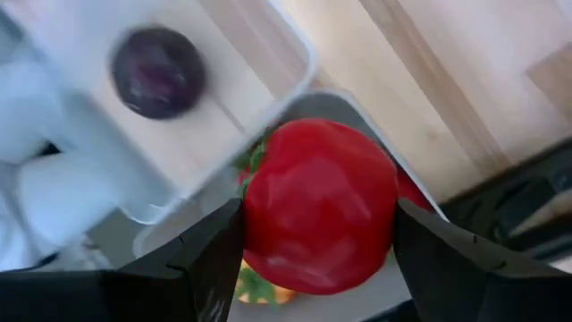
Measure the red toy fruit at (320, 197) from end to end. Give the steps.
Real size ≈ 6.1 cm
Edges: (306, 293), (332, 121)
Size in pixels = √((332 − 306)² + (293 − 121)²) = 174 px
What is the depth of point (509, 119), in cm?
20.4
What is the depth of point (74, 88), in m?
0.261
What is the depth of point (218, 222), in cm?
8.4
